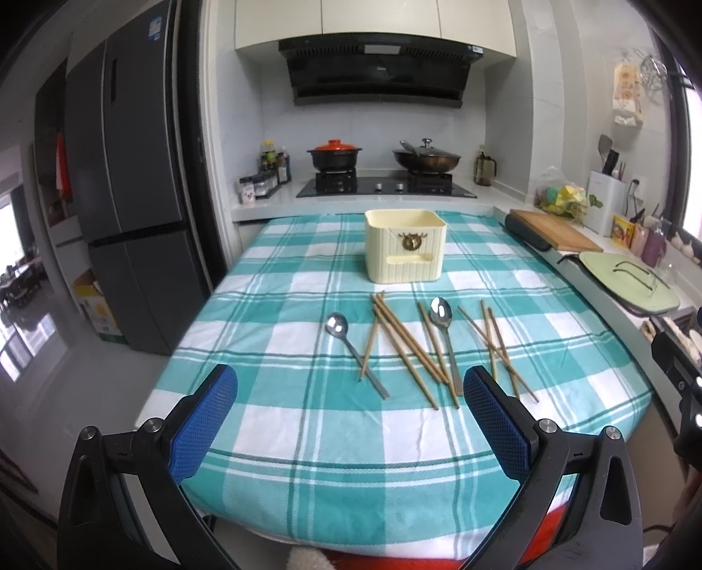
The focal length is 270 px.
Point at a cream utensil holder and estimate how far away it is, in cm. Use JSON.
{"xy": [406, 242], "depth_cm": 52.0}
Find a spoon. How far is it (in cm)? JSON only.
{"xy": [337, 325], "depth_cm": 44.1}
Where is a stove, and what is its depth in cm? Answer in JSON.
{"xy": [327, 183], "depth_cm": 114.0}
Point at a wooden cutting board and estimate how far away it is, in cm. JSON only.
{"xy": [564, 238], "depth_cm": 59.4}
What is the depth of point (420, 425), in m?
0.292
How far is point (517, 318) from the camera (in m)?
0.452
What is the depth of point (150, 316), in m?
1.192
